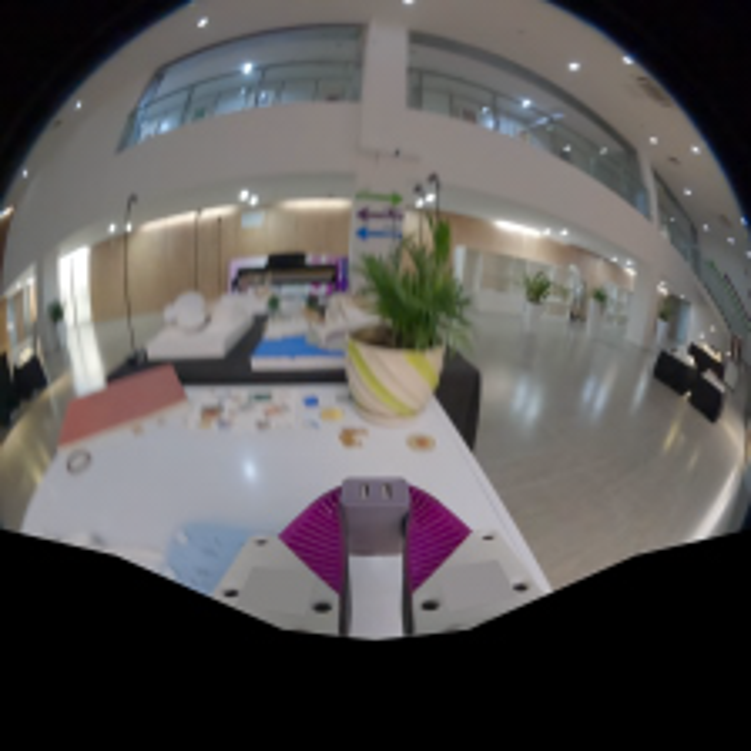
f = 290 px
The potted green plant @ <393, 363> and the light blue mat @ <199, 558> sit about 37.7 cm from each other.
